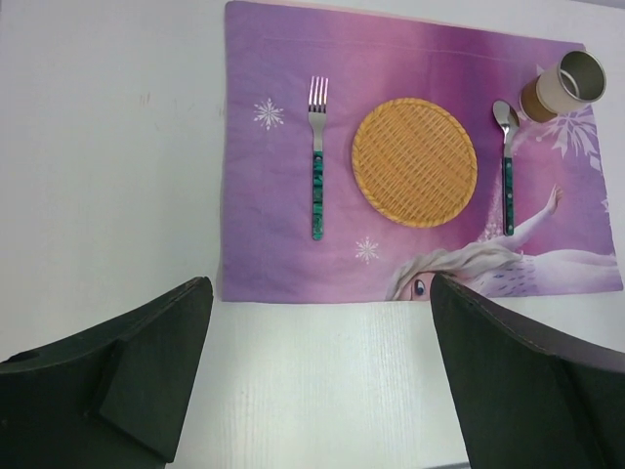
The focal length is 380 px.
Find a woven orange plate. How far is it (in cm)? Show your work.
Pixel: (413, 153)
Edges: (367, 115), (461, 209)
Size in the image = sqrt((461 - 367)^2 + (209 - 115)^2) = 133 px
Physical size: about 17.7 cm
Depth = focal length * physical size / size in the image = 380 * 17.7 / 133 = 50.6 cm
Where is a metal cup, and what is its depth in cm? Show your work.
Pixel: (573, 83)
Edges: (552, 66), (573, 111)
Size in the image = sqrt((573 - 552)^2 + (111 - 66)^2) = 50 px
Physical size: about 6.8 cm
Depth = focal length * physical size / size in the image = 380 * 6.8 / 50 = 51.7 cm
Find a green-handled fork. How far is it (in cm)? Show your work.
Pixel: (317, 98)
Edges: (313, 237), (319, 76)
Size in the image = sqrt((319 - 313)^2 + (237 - 76)^2) = 161 px
Physical size: about 22.1 cm
Depth = focal length * physical size / size in the image = 380 * 22.1 / 161 = 52.2 cm
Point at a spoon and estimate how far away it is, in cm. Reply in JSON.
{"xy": [504, 112], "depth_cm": 56.9}
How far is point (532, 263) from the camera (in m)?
0.542
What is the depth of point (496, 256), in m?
0.531
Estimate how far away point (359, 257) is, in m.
0.490
